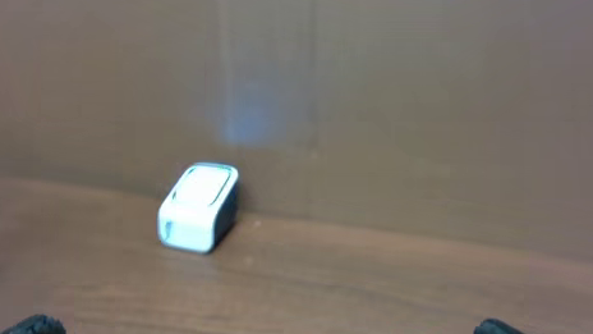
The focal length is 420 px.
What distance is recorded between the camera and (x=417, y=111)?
1.930 ft

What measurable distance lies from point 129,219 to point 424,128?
1.616ft

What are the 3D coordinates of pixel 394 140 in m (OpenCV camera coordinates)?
(0.141, -0.038, 0.611)

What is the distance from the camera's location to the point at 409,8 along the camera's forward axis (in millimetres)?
547

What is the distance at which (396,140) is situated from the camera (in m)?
0.610

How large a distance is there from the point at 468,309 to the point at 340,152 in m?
0.277

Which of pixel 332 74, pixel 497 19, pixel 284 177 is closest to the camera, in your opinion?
pixel 497 19

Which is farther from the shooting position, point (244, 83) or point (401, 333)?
point (244, 83)

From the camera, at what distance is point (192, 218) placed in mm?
583

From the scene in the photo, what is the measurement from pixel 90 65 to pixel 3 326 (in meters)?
0.457

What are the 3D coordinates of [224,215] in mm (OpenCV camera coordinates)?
(-108, 73, 612)

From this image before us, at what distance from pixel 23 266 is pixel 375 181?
20.64 inches

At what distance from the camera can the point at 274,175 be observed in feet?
2.259

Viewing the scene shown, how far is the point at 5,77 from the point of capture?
31.34 inches

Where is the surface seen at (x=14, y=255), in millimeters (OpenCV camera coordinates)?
(-416, 130, 581)

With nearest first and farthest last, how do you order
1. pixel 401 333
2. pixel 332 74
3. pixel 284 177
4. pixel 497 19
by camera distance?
pixel 401 333 → pixel 497 19 → pixel 332 74 → pixel 284 177

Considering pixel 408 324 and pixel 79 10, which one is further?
pixel 79 10

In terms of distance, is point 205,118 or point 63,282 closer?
point 63,282

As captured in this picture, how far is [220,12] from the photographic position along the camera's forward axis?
619 millimetres

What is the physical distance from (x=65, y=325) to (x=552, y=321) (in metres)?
0.555

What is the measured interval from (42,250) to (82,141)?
0.265 meters

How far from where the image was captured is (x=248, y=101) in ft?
2.152

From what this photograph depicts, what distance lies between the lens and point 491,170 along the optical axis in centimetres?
58.8
